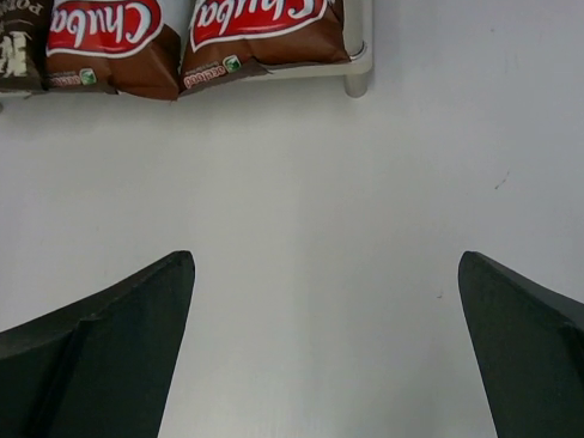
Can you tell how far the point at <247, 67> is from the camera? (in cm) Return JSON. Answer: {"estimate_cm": 42.4}
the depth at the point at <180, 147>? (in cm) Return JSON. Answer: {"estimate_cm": 53.3}
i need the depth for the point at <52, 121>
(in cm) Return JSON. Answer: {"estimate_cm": 58.7}
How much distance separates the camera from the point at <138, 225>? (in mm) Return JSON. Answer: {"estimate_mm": 506}
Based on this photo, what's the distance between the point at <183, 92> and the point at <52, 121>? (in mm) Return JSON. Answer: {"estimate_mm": 235}
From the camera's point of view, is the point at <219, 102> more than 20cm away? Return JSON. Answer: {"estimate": true}
